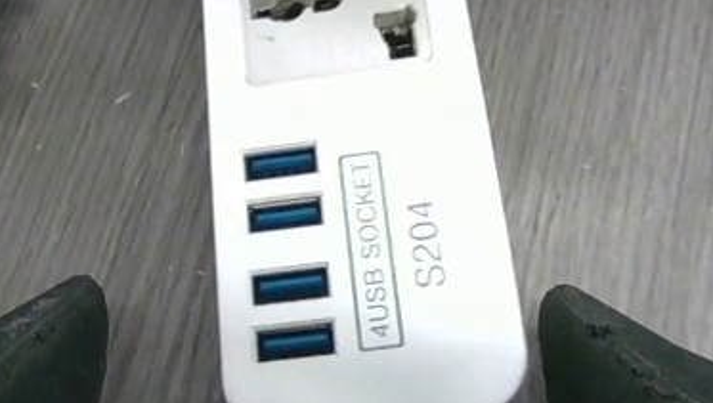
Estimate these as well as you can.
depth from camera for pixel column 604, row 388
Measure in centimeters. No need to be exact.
~11 centimeters

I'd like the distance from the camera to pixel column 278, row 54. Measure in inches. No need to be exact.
~6 inches

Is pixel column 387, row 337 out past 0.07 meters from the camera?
yes

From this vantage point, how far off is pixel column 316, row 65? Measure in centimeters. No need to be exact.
~15 centimeters

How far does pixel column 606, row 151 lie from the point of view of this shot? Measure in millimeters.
~170 millimeters

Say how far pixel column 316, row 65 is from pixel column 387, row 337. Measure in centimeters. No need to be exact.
~5 centimeters

